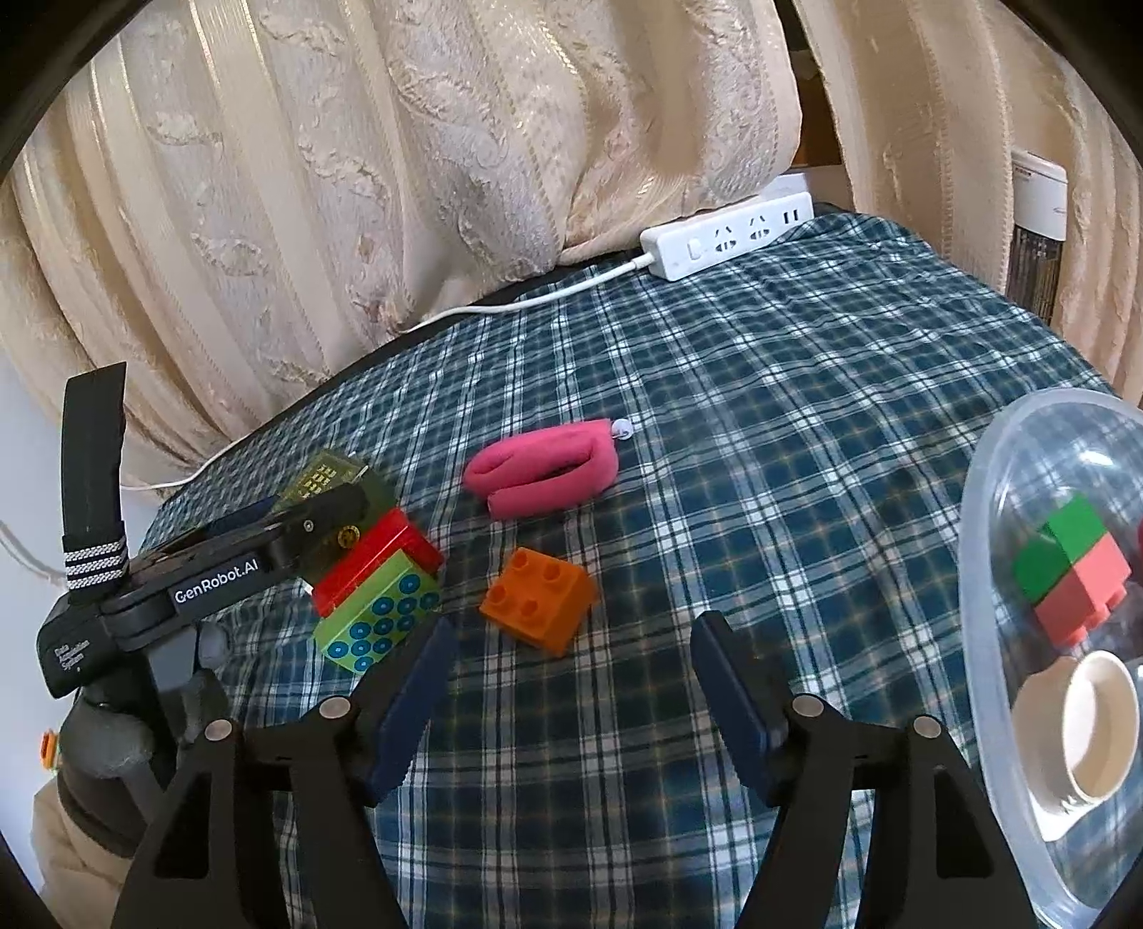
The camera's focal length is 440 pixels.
Quick one: is the orange brick at (x=541, y=598) under 3 inches wide?
Yep

i need the depth for the orange brick at (x=541, y=598)
6.2 inches

